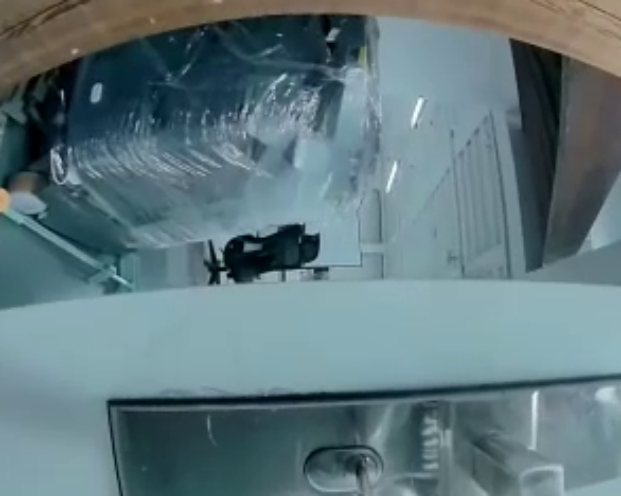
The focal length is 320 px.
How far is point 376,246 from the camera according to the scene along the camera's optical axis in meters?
4.725

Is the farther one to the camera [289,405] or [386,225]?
[386,225]

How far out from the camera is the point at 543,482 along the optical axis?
0.083m

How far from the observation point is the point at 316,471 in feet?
0.438

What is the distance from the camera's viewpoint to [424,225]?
4.216 metres

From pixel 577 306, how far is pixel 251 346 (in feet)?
0.642

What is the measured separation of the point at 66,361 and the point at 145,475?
0.276 feet

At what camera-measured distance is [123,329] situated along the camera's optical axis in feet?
0.558

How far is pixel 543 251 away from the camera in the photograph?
1669 mm

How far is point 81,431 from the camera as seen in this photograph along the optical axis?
0.155 m

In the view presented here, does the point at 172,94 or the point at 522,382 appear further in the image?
the point at 172,94

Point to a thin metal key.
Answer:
(365, 492)

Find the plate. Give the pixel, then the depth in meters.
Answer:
(213,452), 0.141 meters

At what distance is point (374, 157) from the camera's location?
0.889m

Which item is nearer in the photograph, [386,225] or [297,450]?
[297,450]

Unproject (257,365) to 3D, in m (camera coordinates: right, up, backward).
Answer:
(-0.029, -0.059, -0.157)

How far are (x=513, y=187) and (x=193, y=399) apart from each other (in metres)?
2.815

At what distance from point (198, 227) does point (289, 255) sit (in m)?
1.990

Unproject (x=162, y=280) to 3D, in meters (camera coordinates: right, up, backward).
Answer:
(-0.848, -0.154, -1.812)
